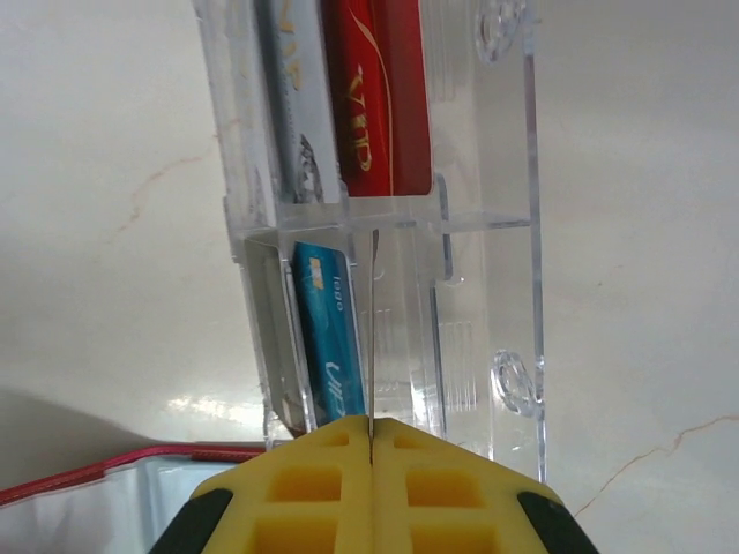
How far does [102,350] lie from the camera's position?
0.219 metres

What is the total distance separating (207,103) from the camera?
0.631ft

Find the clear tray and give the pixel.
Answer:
(486, 289)

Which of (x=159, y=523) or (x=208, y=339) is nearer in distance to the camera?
(x=208, y=339)

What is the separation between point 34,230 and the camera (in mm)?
206

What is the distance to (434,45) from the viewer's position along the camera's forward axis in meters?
0.186

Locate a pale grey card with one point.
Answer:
(295,104)

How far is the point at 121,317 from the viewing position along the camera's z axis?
0.215m

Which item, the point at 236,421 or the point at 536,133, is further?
the point at 236,421

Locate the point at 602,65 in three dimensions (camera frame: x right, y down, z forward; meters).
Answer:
(0.098, -0.088, 0.187)

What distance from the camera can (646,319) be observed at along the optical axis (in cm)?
21.2

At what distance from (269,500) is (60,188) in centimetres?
19.8

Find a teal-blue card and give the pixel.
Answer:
(329, 335)

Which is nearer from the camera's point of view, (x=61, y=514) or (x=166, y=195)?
(x=166, y=195)

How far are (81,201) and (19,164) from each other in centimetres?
3.0

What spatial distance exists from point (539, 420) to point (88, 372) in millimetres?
224

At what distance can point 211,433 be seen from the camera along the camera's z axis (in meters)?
0.229

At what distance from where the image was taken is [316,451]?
0.244 ft

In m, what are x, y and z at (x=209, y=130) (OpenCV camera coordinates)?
(-0.068, -0.063, 0.195)

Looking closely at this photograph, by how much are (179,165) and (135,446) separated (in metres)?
0.145

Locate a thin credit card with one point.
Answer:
(372, 335)

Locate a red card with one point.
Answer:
(380, 104)
